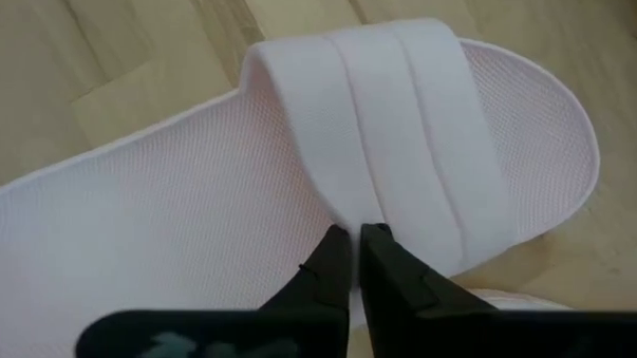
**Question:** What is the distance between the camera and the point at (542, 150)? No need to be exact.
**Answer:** 5 in

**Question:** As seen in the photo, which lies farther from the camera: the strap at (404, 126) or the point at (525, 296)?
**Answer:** the point at (525, 296)

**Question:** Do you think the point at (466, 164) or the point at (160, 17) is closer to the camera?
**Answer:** the point at (466, 164)

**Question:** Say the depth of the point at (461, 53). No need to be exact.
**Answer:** 5 in

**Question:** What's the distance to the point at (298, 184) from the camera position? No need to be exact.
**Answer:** 5 in

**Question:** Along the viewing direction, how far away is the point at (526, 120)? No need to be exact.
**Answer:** 5 in

